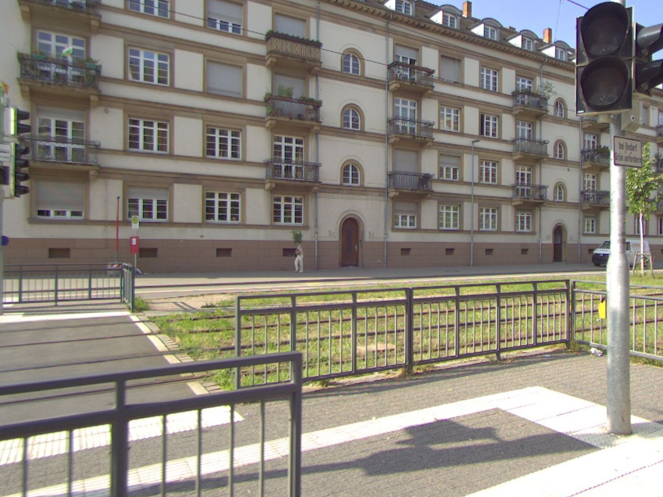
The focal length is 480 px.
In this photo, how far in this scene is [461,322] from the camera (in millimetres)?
8902

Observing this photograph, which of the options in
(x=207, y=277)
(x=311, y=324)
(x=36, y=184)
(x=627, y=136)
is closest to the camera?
(x=627, y=136)

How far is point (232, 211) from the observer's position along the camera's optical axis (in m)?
30.4

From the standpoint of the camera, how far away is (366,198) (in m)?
28.8

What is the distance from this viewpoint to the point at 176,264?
2379 cm

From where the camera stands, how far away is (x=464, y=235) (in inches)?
1280

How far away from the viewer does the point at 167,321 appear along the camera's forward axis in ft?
28.0

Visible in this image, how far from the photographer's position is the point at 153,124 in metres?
23.4

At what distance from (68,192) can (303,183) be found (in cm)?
1136

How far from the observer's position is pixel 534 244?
35.8 metres

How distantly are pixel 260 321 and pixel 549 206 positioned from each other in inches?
1317

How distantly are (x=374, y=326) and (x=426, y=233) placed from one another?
23.2m

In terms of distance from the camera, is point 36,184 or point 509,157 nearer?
point 36,184

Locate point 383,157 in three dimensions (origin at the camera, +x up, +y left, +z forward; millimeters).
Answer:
(5357, -3195, 29275)

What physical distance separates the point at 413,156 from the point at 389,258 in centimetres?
655

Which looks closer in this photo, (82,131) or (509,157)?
(82,131)

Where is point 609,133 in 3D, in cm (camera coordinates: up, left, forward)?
(85, -213, 359)

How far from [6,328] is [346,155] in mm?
22020

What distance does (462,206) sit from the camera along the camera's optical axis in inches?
1276

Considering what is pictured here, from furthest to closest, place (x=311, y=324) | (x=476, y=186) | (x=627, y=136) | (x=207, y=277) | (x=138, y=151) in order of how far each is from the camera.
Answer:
(x=476, y=186), (x=138, y=151), (x=207, y=277), (x=311, y=324), (x=627, y=136)

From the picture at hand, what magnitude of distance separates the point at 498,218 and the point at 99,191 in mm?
25353

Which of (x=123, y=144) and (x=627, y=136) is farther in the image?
(x=123, y=144)

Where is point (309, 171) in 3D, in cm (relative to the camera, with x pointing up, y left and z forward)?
(415, 120, 2698)
